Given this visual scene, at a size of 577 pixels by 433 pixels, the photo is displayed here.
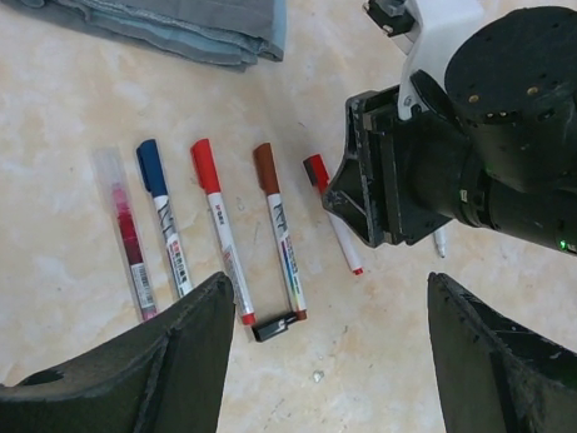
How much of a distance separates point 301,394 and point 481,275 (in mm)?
213

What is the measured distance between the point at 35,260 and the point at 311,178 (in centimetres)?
20.7

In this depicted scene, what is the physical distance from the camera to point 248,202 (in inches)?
15.15

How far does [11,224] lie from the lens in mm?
321

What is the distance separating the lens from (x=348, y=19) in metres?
0.461

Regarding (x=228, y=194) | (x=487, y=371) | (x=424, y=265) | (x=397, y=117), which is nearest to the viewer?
(x=487, y=371)

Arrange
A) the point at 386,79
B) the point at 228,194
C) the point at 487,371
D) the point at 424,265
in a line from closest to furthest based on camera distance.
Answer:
the point at 487,371 → the point at 228,194 → the point at 424,265 → the point at 386,79

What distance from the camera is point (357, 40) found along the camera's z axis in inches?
18.10

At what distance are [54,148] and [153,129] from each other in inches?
2.62

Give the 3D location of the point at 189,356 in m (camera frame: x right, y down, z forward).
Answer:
(-0.021, 0.029, 0.104)

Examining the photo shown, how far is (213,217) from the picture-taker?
365 millimetres

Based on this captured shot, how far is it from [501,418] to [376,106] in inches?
8.65

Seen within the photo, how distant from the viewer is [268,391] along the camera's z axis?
14.15 inches

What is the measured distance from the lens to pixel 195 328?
0.359ft

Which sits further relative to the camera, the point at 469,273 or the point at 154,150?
the point at 469,273

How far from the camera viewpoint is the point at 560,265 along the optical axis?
503 mm

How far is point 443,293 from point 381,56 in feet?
1.270

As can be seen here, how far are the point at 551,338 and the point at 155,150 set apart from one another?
1.377 feet

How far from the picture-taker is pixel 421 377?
1.346ft

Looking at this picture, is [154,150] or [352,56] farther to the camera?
[352,56]

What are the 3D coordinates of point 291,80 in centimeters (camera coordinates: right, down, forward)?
(0.3, -11.6, 42.2)

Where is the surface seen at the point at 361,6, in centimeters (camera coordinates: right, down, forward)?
(7.0, -20.3, 47.0)

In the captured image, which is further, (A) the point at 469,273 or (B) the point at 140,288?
(A) the point at 469,273
